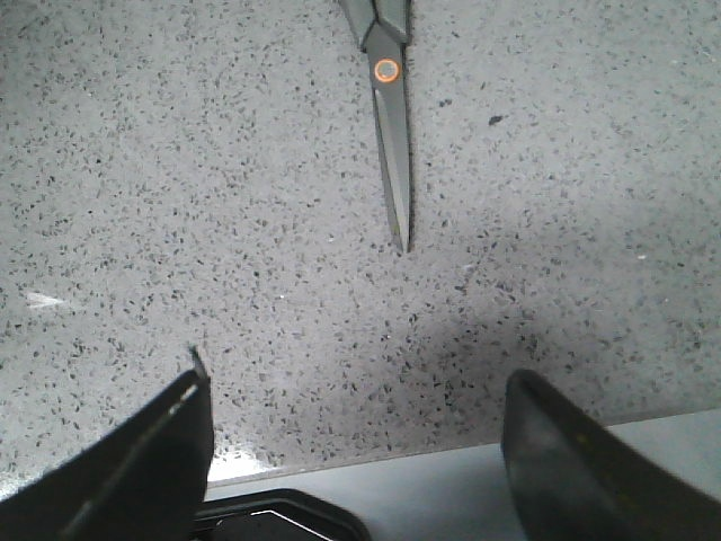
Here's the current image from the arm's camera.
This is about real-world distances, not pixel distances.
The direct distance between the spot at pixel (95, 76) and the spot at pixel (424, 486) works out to 0.231 m.
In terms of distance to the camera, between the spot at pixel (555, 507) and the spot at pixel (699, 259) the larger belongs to the spot at pixel (699, 259).
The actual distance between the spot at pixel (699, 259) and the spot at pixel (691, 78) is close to 0.084 m.
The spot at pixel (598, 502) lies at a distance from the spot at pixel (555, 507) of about 0.016 m.
